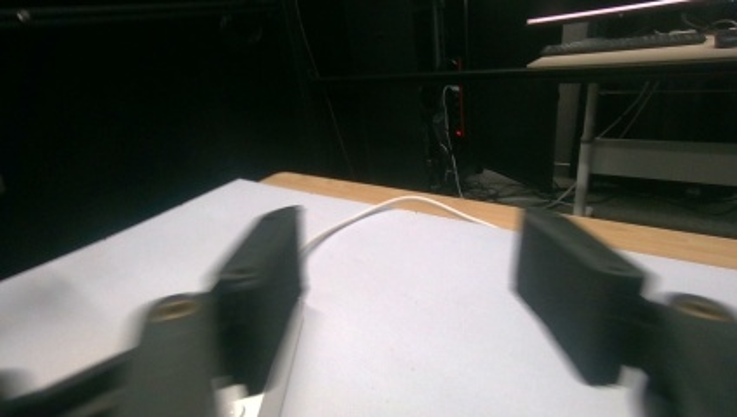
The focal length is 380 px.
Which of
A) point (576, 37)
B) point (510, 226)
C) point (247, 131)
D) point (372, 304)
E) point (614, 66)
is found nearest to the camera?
point (372, 304)

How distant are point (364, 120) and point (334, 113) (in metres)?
0.142

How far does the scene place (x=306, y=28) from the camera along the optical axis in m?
1.605

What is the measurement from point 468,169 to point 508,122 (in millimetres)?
417

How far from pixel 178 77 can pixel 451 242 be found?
106.6 cm

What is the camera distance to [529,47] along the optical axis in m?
1.805

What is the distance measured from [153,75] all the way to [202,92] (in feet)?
0.544

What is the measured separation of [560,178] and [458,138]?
608 millimetres

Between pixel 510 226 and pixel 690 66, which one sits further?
pixel 690 66

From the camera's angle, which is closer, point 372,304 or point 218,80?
point 372,304

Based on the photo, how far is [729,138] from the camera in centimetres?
160.7

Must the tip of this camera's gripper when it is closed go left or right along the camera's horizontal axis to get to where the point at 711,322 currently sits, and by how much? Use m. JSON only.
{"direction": "right", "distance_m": 0.046}

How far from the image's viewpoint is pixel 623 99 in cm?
178.2

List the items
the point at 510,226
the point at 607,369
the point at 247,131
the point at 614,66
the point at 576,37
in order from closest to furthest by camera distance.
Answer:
the point at 607,369 → the point at 510,226 → the point at 614,66 → the point at 247,131 → the point at 576,37

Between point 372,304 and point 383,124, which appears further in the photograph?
point 383,124

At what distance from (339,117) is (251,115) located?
42.3 centimetres

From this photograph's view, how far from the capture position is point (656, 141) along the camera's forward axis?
151.1 centimetres

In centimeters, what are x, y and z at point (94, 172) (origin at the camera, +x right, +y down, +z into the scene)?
(-69.4, -9.0, 95.2)

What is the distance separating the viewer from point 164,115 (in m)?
1.113

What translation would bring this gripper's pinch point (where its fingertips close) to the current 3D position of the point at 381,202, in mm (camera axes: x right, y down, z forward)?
(12, -16, 475)

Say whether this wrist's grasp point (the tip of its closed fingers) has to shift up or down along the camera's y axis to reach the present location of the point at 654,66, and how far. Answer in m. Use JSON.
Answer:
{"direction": "up", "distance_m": 0.339}

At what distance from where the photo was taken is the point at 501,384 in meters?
0.264

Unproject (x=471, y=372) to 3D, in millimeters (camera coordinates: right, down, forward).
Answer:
(76, 120, 275)

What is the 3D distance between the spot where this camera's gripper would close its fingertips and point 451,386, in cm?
20.2

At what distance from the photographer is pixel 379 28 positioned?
157.2 cm

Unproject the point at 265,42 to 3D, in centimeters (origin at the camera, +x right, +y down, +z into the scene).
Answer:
(-39.3, -63.3, 143.7)

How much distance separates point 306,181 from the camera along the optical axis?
2.419 ft
